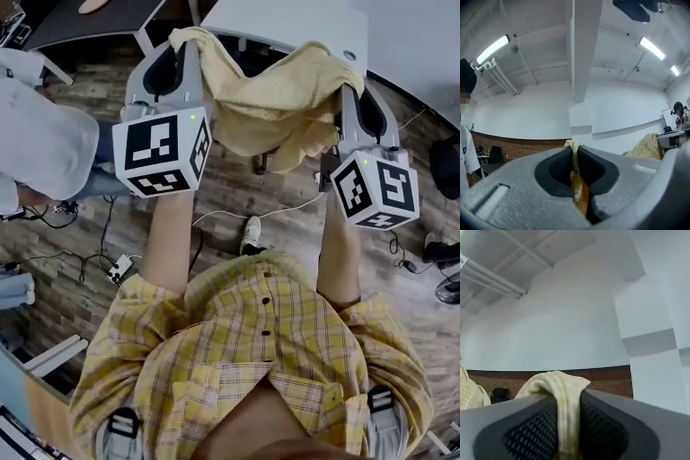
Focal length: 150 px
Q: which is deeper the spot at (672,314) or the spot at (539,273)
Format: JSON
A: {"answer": "spot at (539,273)"}
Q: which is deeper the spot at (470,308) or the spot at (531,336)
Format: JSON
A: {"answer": "spot at (470,308)"}
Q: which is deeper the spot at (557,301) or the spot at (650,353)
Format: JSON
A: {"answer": "spot at (557,301)"}
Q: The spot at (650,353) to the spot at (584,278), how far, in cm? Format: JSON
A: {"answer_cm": 123}
